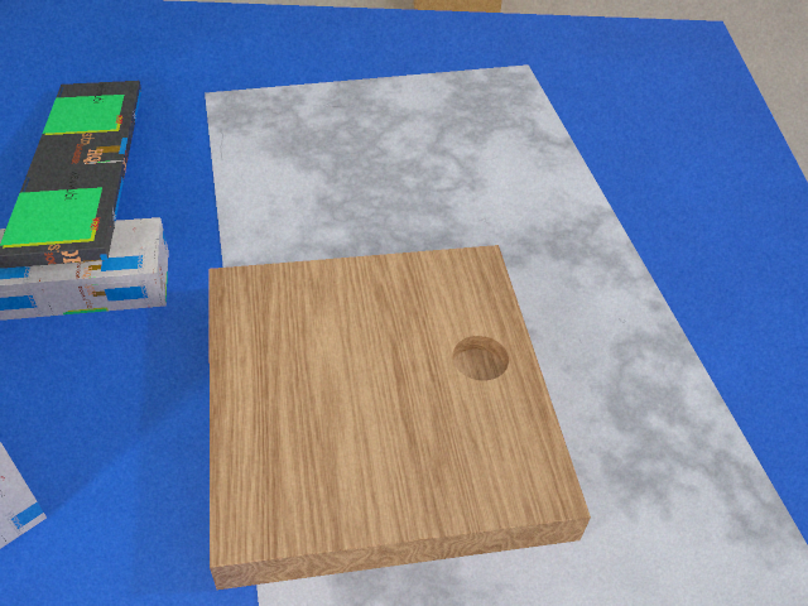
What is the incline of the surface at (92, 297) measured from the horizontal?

90 deg.

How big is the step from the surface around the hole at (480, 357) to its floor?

10 millimetres.

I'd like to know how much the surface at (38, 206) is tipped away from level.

9 deg.

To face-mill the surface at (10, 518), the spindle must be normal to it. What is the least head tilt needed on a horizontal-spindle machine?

0 deg.

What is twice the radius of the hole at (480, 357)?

27 millimetres.

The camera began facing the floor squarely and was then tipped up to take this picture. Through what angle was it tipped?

42 deg.

